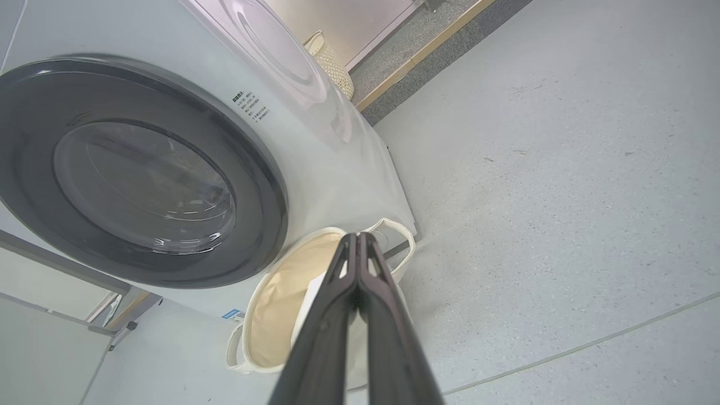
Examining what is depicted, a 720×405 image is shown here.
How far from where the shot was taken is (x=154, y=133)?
0.41 metres

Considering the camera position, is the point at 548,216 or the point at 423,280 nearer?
the point at 548,216

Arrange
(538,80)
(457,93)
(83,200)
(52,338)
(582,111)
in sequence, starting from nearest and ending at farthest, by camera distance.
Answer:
(83,200) < (582,111) < (538,80) < (457,93) < (52,338)

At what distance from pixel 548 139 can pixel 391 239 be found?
41.3 centimetres

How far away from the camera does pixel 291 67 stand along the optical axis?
1.779 feet

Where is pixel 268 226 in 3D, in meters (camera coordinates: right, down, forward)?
(-0.165, 0.043, 0.523)

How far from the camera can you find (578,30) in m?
0.73

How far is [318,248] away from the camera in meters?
0.62

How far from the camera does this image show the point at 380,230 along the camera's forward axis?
1.821 feet

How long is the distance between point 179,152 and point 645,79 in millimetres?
890

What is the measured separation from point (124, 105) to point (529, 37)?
104.2 centimetres

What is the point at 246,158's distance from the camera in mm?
426

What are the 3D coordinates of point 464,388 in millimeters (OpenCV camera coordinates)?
(173, 297, 441)

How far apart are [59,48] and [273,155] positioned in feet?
0.97

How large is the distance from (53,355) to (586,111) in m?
3.03

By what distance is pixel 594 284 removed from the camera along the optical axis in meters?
0.41

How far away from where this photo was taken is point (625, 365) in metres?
0.34

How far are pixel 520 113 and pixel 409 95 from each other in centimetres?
47.2

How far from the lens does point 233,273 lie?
60.1 centimetres

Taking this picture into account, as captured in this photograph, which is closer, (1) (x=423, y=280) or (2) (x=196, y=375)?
(1) (x=423, y=280)

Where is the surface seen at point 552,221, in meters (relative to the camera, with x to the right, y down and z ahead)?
(0.358, 0.033, 0.503)

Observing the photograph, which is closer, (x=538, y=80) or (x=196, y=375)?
(x=538, y=80)

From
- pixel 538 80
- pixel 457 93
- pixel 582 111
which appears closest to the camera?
pixel 582 111
